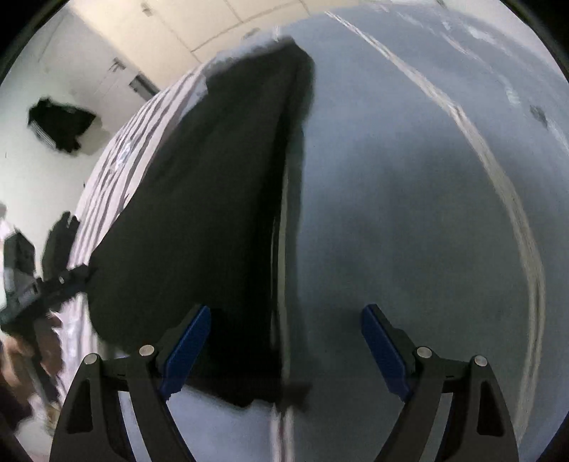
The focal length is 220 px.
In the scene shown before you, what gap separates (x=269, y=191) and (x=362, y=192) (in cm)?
7.0

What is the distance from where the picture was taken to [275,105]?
0.665 feet

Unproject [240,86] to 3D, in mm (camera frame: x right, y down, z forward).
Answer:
(-60, -222, 243)

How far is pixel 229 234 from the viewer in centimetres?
15.2

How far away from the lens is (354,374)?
109 millimetres

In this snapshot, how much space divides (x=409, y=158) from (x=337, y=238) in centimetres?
8.5

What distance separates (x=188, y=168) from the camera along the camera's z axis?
0.201 metres

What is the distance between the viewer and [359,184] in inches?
5.84

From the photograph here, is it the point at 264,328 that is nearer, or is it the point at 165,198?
the point at 264,328

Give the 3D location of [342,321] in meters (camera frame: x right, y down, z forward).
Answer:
(0.035, 0.045, 0.123)

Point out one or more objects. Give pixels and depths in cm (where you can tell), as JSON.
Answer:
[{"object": "garment", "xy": [213, 213], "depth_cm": 16.2}, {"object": "floor", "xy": [43, 177]}]

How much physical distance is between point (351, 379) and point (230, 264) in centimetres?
10.6

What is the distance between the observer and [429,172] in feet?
0.414

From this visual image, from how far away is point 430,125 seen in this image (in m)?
0.137

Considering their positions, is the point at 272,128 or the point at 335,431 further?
the point at 272,128

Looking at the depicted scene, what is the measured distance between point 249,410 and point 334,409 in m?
0.059

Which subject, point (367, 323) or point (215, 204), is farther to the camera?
point (215, 204)

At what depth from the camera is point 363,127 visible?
0.165 meters
